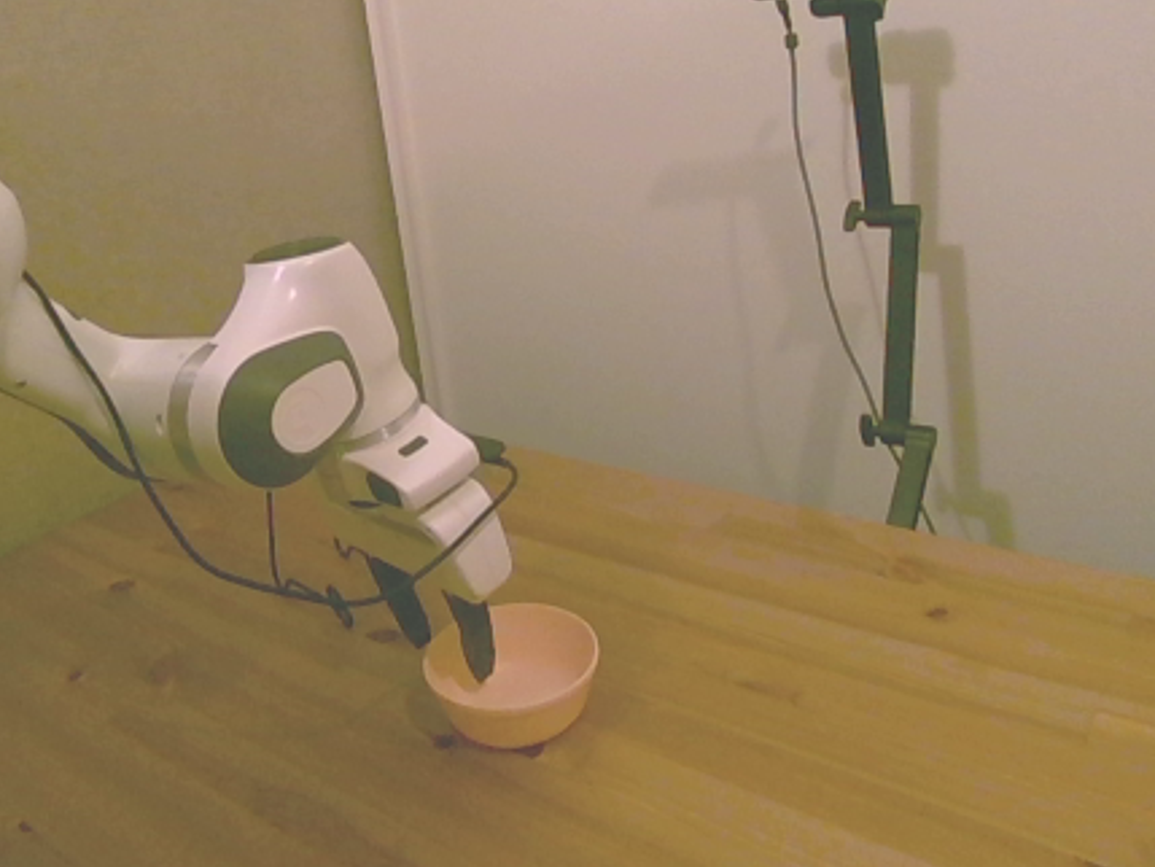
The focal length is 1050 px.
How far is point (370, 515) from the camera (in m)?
0.773
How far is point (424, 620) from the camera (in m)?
0.845
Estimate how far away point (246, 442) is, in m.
0.613
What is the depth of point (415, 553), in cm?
73.9
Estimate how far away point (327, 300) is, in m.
0.675
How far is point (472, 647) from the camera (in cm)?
75.6
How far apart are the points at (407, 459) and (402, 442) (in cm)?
1.7
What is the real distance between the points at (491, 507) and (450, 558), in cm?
4.3
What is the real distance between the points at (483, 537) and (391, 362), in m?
0.132
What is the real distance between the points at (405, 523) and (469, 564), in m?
0.067
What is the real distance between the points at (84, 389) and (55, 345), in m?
0.037
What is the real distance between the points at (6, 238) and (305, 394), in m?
0.202
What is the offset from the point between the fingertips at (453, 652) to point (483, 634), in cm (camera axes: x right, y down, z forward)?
2.2, -3.2, -5.3
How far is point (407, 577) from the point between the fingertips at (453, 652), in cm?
6.7
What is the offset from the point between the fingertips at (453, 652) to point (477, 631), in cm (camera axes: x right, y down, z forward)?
1.9, -3.6, -5.8
